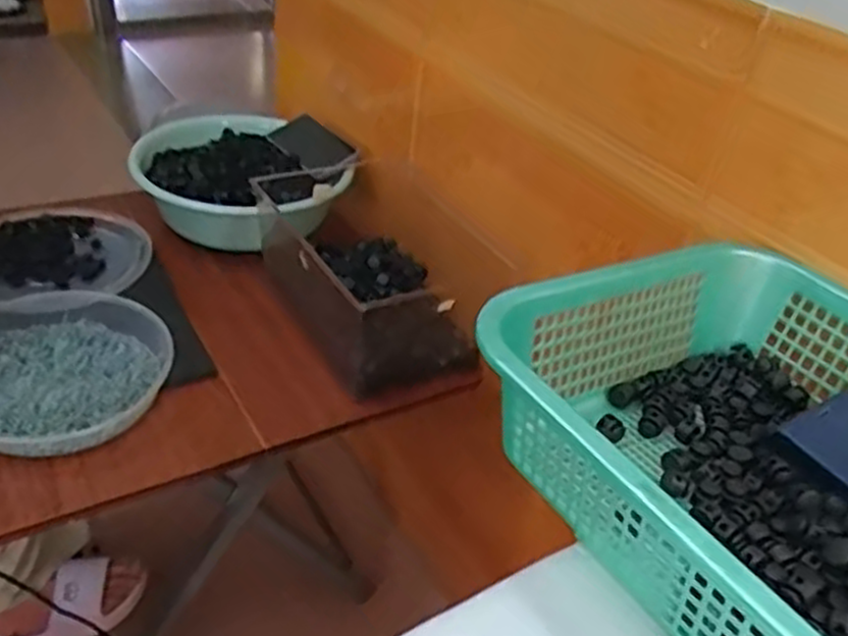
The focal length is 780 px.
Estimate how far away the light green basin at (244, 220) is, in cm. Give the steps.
Edge pixels: (128, 170), (356, 170)
Actual size ≈ 31.6 cm
Apparent size = 356 - 128 = 228 px
Depth = focal length · actual size / apparent size = 780 · 31.6 / 228 = 108.1 cm
